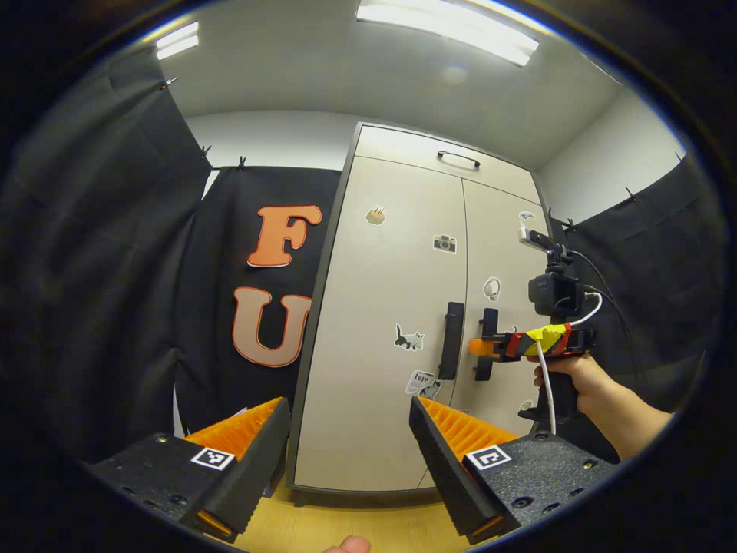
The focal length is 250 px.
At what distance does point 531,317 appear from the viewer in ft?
1.452

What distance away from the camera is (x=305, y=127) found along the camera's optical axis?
162.1 cm

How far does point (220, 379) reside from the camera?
0.806 metres

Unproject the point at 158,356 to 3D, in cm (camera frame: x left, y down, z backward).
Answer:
(78.5, 34.4, -62.4)

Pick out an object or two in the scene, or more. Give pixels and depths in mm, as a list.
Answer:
- small handle [459, 159]: 545 mm
- pale double-door shoe cabinet [391, 292]: 421 mm

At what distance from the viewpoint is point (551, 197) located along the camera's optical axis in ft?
5.777

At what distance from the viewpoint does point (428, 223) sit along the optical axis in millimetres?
471

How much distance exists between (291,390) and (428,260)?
0.786 metres

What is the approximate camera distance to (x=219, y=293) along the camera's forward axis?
2.883 ft

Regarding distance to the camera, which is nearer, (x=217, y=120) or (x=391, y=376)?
(x=391, y=376)

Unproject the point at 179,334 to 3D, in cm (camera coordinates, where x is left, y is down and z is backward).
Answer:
(75.1, 26.2, -74.2)

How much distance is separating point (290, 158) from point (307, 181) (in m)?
0.692

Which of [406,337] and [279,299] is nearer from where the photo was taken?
[406,337]

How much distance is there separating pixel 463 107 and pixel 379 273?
6.650 ft

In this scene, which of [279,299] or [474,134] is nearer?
[279,299]

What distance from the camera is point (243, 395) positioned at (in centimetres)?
81.0

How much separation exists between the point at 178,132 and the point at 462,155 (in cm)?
100.3

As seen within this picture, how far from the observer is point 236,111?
1.647 meters
